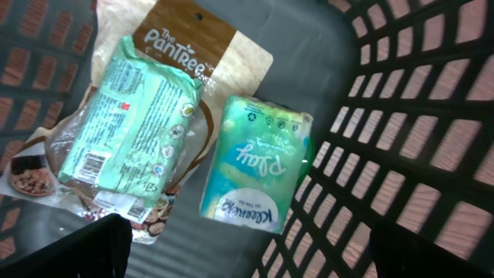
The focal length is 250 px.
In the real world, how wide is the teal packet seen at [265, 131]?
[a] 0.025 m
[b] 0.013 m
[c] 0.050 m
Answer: [c] 0.050 m
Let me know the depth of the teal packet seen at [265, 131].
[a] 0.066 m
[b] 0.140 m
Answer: [b] 0.140 m
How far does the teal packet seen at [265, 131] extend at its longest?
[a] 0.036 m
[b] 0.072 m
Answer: [b] 0.072 m
